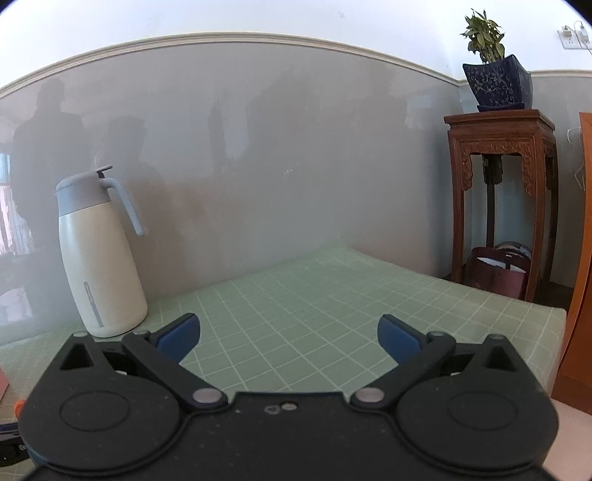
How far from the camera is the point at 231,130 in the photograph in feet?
1.67

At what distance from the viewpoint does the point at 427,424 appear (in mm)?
43

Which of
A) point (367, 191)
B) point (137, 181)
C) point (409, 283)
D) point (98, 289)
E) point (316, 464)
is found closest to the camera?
point (316, 464)

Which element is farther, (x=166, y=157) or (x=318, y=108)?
(x=318, y=108)

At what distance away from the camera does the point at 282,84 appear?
0.54 metres

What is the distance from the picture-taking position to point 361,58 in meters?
0.61

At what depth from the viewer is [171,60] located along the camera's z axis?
0.42 meters

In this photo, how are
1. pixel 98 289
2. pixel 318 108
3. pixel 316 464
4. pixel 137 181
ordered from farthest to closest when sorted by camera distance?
pixel 318 108
pixel 137 181
pixel 98 289
pixel 316 464

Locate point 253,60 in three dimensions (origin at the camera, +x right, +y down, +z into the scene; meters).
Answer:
(-0.078, -0.420, 0.497)

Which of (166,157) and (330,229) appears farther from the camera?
(330,229)

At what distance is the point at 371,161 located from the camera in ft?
2.23

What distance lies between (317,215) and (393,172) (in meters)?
0.29

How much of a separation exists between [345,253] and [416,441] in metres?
0.57

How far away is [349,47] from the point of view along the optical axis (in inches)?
23.20

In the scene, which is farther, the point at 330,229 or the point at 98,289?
the point at 330,229

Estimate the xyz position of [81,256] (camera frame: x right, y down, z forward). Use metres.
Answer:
(-0.307, 0.008, 0.323)

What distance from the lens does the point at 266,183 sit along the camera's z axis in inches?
22.19

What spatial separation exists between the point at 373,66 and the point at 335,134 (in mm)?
284

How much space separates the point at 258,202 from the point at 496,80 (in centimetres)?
72.3

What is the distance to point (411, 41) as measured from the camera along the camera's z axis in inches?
27.91

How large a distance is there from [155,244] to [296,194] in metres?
0.31

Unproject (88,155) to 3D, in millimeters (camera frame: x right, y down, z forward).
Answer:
(-377, -180, 393)

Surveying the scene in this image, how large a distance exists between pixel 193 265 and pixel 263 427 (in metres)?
0.51
